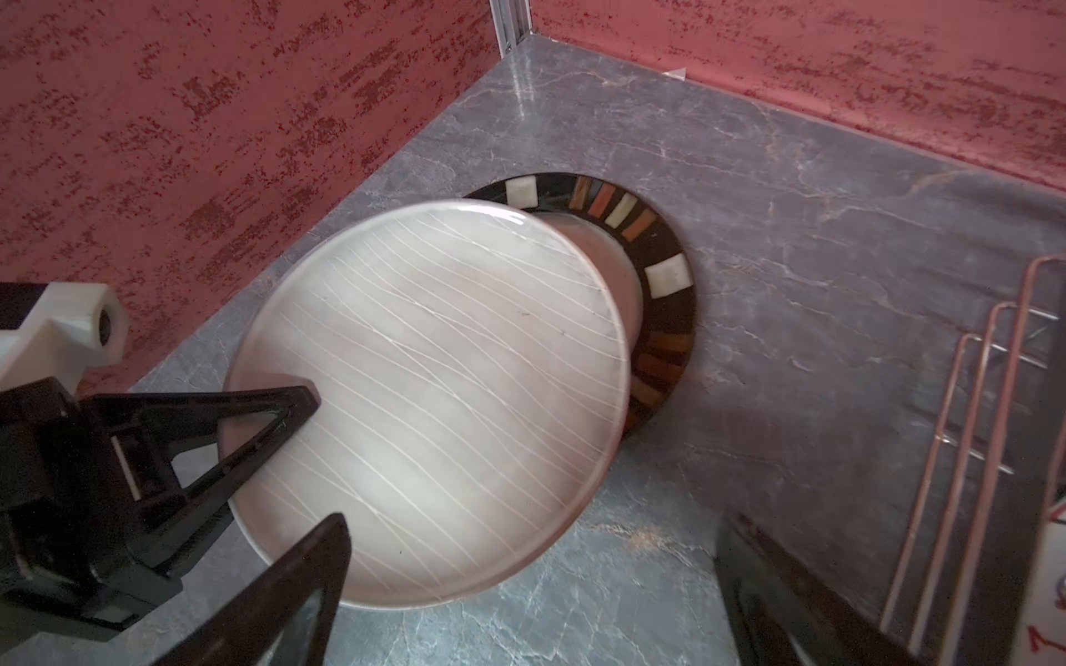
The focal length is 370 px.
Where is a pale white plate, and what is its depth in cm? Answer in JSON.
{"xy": [446, 320], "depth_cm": 21.9}
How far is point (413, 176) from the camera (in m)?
0.387
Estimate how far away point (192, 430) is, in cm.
17.6
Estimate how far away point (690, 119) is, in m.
0.352
